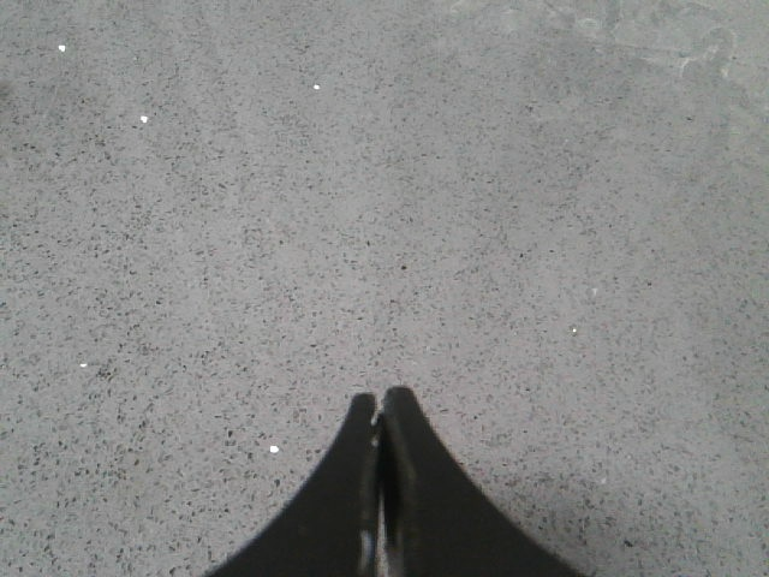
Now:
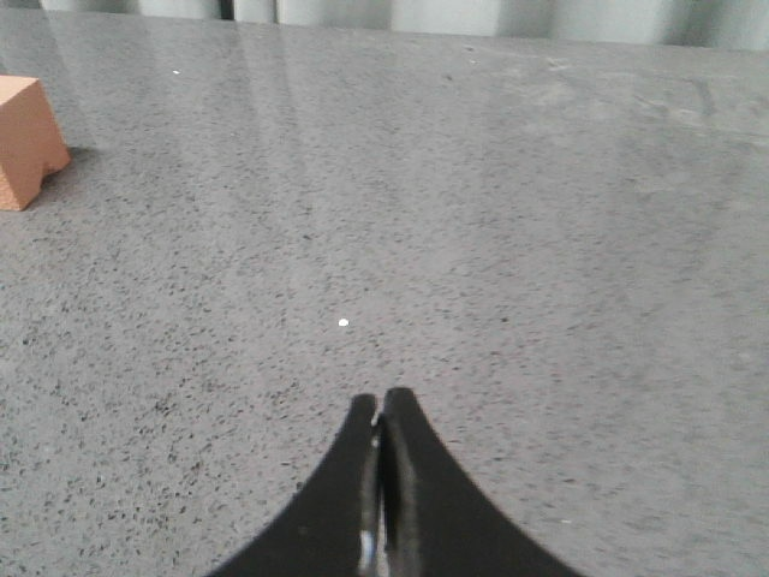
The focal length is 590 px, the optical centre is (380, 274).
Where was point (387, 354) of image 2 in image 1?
[301, 308]
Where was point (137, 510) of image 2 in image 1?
[98, 466]
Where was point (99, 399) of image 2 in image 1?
[46, 369]
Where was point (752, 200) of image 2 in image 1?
[632, 127]
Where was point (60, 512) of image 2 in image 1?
[33, 473]
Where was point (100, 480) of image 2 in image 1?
[61, 443]
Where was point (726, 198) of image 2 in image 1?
[609, 127]
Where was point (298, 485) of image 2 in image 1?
[229, 435]
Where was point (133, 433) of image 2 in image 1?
[83, 399]
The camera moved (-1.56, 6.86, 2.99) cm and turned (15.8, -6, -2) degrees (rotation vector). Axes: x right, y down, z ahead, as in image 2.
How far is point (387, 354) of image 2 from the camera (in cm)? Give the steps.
Same point in image 1: (301, 308)
Lens distortion: small
Without the rotation = (301, 308) rotated by (-15.8, 6, 2) degrees = (357, 475)
Parallax in y = 475 - 354 = 121 px
Pixels from centre = 475 - 274 = 201 px
Depth = (focal length * move down - pixels from centre * move ahead) / parallax = (590 * 6.86 - 201 * 2.99) / 121 = (4047.4 - 600.99) / 121 = 3446.41 / 121 = 28.5 cm
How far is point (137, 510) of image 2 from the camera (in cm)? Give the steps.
Same point in image 1: (98, 466)
Lens distortion: small
Without the rotation = (98, 466) rotated by (-15.8, 6, 2) degrees = (128, 644)
Parallax in y = 644 - 510 = 134 px
Pixels from centre = 644 - 274 = 370 px
Depth = (focal length * move down - pixels from centre * move ahead) / parallax = (590 * 6.86 - 370 * 2.99) / 134 = (4047.4 - 1106.3) / 134 = 2941.1 / 134 = 21.9 cm
